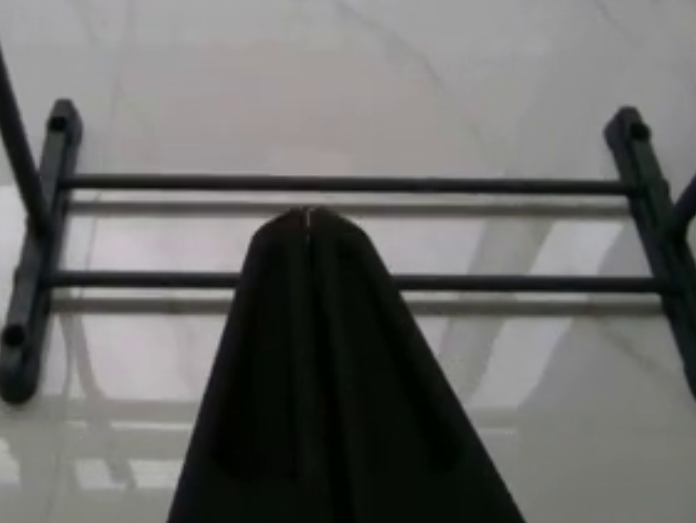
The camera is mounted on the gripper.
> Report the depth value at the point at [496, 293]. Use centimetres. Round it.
93
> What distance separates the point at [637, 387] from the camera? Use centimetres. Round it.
89
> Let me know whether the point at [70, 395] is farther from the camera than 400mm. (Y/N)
Y
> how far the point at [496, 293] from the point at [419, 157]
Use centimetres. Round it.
22
